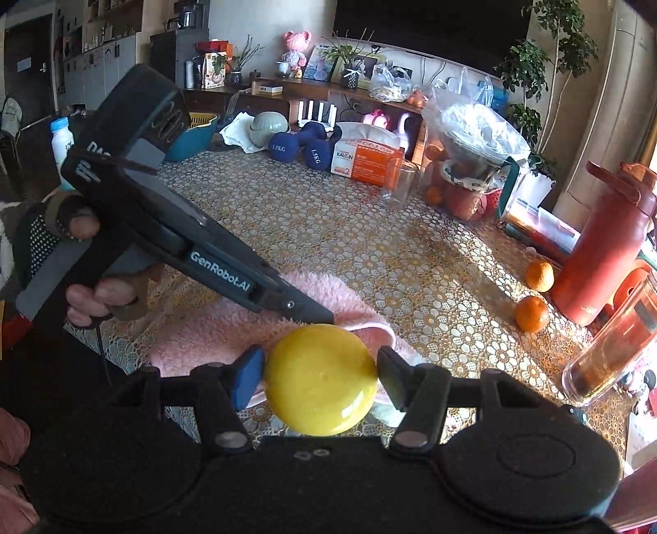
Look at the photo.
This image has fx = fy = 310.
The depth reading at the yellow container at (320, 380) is 12.3 cm.
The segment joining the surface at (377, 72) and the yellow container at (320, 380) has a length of 174.0 cm.
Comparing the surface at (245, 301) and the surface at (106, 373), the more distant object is the surface at (106, 373).
